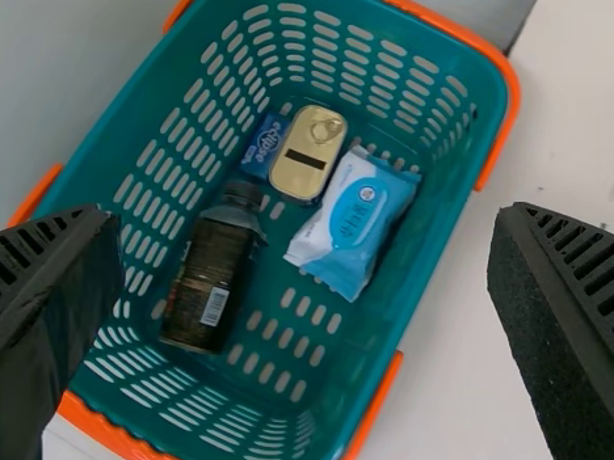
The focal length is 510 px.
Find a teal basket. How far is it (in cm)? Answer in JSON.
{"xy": [429, 240], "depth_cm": 35.5}
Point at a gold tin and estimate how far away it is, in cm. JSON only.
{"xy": [310, 153], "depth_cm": 53.1}
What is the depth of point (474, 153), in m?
0.37
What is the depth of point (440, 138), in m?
0.53
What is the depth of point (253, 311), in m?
0.52
